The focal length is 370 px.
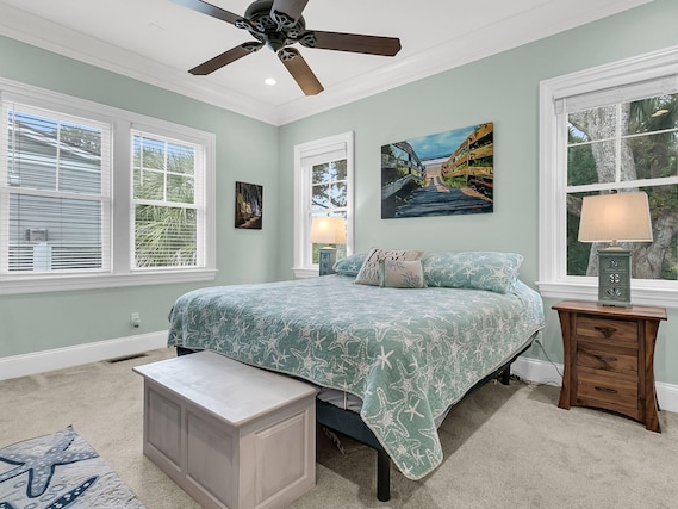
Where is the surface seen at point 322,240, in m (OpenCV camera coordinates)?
(-0.18, -0.15, 4.00)

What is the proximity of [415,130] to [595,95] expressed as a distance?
1.49 meters

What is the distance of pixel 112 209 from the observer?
141 inches

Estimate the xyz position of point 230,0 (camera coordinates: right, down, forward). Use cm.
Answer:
(-79, -185, 273)

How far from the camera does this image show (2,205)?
3.02m

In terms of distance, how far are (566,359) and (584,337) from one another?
18cm

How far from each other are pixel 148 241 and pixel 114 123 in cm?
116

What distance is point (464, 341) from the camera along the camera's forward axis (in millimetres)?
1769

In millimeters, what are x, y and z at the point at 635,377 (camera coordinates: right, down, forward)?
(1750, 724, 2155)

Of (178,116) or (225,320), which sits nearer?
(225,320)

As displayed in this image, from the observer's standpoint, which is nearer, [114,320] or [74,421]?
[74,421]

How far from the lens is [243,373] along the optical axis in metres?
1.78

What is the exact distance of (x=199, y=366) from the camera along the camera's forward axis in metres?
1.89

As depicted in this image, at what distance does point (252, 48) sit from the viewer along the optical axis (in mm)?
2256

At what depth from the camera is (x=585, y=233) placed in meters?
2.35

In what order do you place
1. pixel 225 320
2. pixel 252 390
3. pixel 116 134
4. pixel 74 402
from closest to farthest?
pixel 252 390 → pixel 225 320 → pixel 74 402 → pixel 116 134

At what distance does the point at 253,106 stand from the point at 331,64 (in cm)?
136

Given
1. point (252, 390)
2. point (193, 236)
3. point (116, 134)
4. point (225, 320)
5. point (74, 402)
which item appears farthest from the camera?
point (193, 236)

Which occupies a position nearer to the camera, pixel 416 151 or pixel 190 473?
pixel 190 473

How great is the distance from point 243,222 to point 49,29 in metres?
2.42

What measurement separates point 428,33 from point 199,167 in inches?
108

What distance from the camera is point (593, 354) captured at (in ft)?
7.54

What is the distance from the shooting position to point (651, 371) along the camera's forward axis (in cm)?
210
